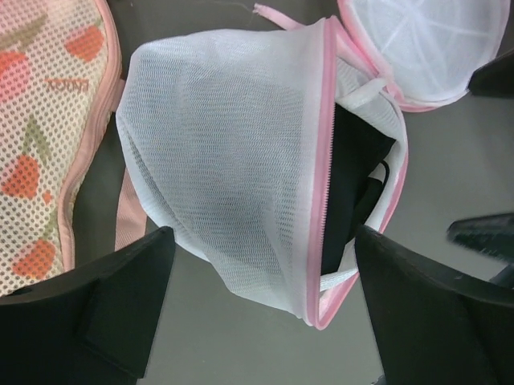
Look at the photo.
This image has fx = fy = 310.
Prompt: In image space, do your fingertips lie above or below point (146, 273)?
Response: Above

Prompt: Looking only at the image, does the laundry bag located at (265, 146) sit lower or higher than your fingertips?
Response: Higher

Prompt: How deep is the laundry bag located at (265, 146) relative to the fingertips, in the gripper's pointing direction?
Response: About 25 millimetres

